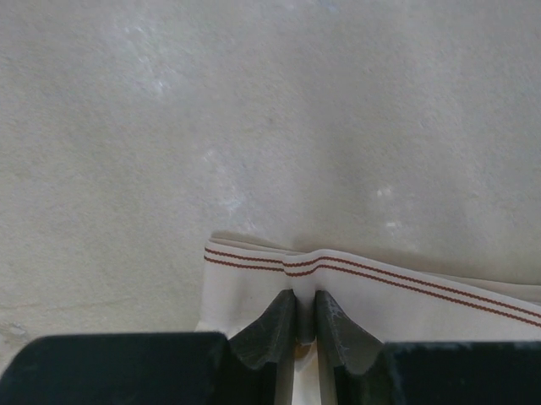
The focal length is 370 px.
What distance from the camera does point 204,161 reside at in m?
0.15

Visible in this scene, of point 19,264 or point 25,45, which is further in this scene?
point 19,264

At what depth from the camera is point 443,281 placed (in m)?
0.14

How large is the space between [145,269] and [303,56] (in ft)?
0.36

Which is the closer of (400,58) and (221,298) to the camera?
(400,58)

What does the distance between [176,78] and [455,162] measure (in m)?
0.11

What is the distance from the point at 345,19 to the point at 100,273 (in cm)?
14.5

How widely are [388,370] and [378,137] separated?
110mm

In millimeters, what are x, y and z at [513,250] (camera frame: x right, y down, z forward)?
(98, 19, 137)

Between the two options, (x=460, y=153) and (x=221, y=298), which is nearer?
(x=460, y=153)

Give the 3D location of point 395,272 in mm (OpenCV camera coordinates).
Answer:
(51, 29, 146)

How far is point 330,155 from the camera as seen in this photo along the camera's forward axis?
14.0 centimetres

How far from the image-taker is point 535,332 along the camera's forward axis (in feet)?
0.45

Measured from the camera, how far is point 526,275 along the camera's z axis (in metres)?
0.14

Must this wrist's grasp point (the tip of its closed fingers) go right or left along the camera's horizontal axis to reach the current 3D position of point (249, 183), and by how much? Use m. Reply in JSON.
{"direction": "left", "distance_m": 0.022}

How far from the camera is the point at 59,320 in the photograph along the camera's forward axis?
0.18 metres

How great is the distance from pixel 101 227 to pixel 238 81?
0.278ft

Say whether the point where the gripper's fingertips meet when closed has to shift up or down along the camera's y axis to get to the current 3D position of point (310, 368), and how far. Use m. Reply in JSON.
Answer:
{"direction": "down", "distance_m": 0.032}

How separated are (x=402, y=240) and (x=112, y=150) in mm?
121

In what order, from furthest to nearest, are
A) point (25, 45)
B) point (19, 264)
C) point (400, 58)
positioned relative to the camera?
point (19, 264), point (25, 45), point (400, 58)

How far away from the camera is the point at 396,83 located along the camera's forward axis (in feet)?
0.42

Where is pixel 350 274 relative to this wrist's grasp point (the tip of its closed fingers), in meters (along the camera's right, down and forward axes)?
(0.019, -0.008, 0.004)

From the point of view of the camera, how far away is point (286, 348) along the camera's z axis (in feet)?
0.31

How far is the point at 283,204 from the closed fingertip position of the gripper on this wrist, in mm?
38

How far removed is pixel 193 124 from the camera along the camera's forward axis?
5.71 inches

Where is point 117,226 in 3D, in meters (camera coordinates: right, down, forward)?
(-0.064, 0.010, 0.162)

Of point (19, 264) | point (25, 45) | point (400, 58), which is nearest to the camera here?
point (400, 58)
